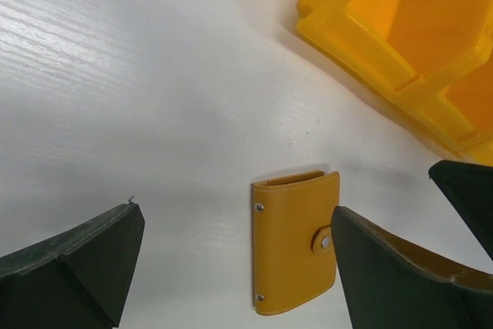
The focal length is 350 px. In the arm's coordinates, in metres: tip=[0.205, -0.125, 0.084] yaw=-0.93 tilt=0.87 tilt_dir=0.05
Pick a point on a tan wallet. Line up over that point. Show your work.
Tan wallet: at (295, 199)
Spot straight below the gripper: (168, 178)
Gap right in the picture ≈ 0.088 m
Gap up in the picture ≈ -0.023 m
Picture right, in the arm's axes = (cos(yaw), sin(yaw)) = (cos(-0.93), sin(-0.93)) = (0.598, -0.802)
Picture up, in the arm's axes = (-sin(yaw), cos(yaw)) = (0.802, 0.598)
Move = gap right × picture right + gap up × picture up = 0.088 × (0.598, -0.802) + (-0.023) × (0.802, 0.598) = (0.034, -0.084) m
Goal = tip + move = (0.205, -0.125) + (0.034, -0.084) = (0.239, -0.209) m
Length of the move = √(0.034² + (-0.084)²) = 0.091 m
Already lined up (within 0.02 m)? 0.091 ≥ 0.02, so no
